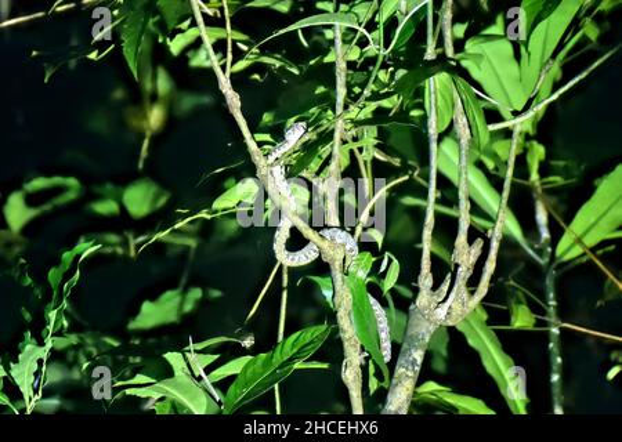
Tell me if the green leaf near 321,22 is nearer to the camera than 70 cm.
Nope

